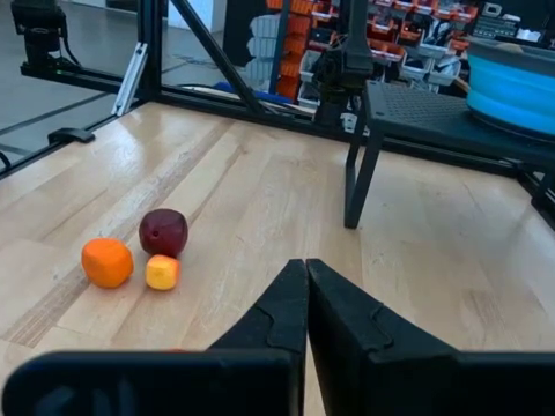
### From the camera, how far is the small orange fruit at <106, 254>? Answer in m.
0.303 metres.

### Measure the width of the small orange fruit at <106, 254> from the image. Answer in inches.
1.5 inches.

